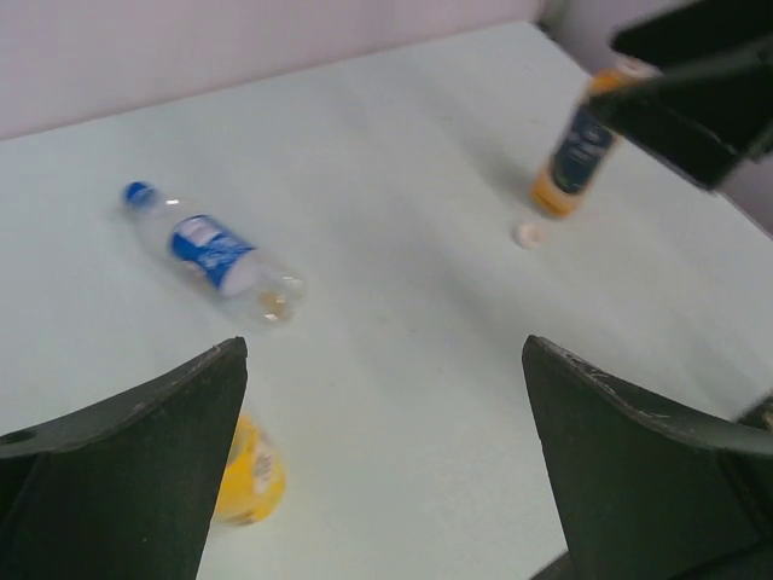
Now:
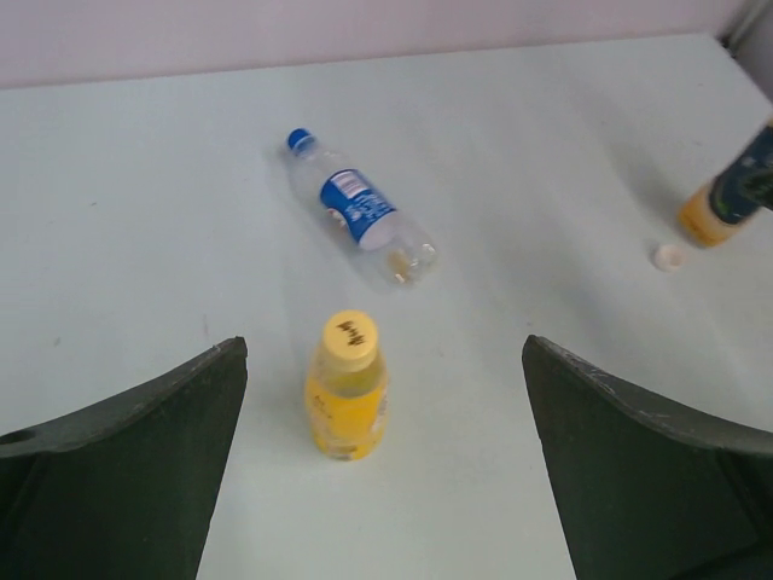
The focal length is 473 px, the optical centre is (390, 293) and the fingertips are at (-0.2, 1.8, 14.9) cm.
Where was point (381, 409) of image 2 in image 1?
[263, 466]
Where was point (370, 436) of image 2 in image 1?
[261, 497]
